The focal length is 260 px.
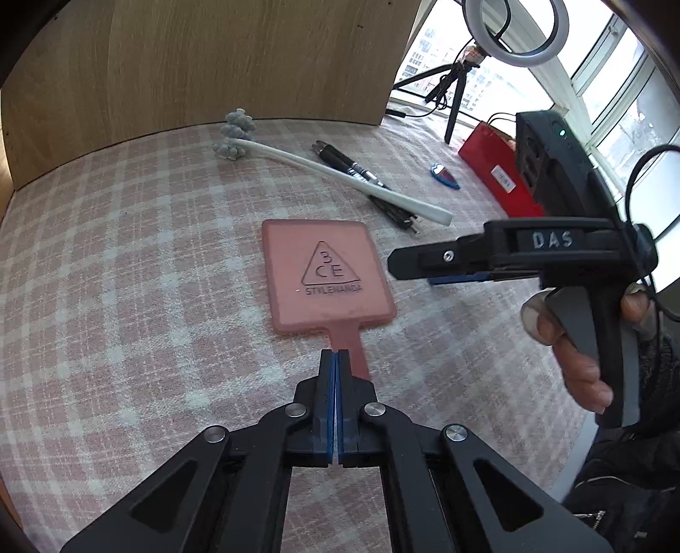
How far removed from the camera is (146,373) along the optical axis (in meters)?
0.12

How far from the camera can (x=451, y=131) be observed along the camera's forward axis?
0.40 metres

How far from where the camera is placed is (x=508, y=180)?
1.118ft

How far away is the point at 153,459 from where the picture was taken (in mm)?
96

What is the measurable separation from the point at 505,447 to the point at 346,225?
0.814ft

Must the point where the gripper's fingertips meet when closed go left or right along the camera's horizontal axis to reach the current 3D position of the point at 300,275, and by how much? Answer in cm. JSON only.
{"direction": "left", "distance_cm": 2.4}

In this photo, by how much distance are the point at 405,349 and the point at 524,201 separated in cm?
34.8

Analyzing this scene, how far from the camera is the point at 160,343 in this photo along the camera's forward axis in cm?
13.0

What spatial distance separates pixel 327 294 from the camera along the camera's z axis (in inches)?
7.03

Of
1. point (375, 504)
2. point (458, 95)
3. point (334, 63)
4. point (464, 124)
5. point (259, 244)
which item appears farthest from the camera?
point (464, 124)

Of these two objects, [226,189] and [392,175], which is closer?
[226,189]

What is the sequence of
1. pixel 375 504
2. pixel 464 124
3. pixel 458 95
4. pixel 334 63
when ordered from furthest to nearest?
pixel 464 124 → pixel 458 95 → pixel 334 63 → pixel 375 504

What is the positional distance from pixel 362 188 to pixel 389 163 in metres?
0.11

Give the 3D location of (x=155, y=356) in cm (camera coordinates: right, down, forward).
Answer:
(-10.8, 4.1, 12.5)

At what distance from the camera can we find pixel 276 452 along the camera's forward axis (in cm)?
5.8

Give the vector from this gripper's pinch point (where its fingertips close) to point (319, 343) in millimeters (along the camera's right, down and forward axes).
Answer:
(-10, 1, 34)

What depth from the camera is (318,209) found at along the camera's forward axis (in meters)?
0.22

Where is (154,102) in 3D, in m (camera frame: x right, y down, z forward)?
(-0.199, -0.204, 0.177)

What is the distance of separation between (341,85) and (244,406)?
0.37 m

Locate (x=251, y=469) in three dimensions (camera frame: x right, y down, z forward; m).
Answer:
(-0.021, 0.045, 0.051)

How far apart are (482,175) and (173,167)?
0.47 metres

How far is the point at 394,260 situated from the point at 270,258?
0.280ft

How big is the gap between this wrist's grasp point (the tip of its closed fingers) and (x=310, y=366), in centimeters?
3.3

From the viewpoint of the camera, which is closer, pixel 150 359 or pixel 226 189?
pixel 150 359

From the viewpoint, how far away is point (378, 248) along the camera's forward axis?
21.9cm

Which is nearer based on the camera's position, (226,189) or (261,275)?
(261,275)

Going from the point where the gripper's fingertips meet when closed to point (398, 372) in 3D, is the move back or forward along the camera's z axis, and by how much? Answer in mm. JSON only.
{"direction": "forward", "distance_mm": 41}
